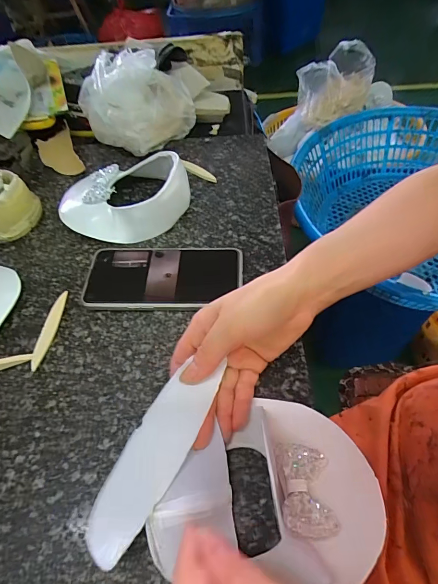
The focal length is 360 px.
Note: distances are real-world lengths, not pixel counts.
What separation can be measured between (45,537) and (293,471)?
0.594ft

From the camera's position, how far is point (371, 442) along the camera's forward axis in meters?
0.397

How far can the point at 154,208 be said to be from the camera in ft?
1.279

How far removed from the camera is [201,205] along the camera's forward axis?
0.445 m

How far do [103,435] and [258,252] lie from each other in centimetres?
23.5

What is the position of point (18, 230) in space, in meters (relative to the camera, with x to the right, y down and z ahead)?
(-0.235, -0.072, 0.423)

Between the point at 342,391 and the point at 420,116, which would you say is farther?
the point at 420,116

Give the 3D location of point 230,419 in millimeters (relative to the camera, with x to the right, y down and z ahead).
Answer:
(9, 99, 282)

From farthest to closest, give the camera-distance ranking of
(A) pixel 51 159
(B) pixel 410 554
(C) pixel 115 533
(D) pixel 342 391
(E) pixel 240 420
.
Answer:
1. (D) pixel 342 391
2. (A) pixel 51 159
3. (B) pixel 410 554
4. (E) pixel 240 420
5. (C) pixel 115 533

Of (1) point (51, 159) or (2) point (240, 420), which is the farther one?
(1) point (51, 159)

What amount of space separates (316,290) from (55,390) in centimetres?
23.9

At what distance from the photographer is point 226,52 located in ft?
1.892

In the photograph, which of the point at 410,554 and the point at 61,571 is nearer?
the point at 61,571

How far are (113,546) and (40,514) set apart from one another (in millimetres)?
80

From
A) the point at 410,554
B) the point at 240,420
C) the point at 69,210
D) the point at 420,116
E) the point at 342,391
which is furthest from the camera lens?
the point at 420,116

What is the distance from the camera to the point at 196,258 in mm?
388

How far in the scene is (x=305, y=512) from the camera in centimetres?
23.9

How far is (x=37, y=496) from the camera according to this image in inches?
10.62

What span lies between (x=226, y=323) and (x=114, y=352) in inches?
5.15

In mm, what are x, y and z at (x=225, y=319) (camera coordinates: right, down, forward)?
(4, 20, 266)

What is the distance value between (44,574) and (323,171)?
0.805 metres

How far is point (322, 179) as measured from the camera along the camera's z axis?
0.803 meters

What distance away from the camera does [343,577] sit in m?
0.222
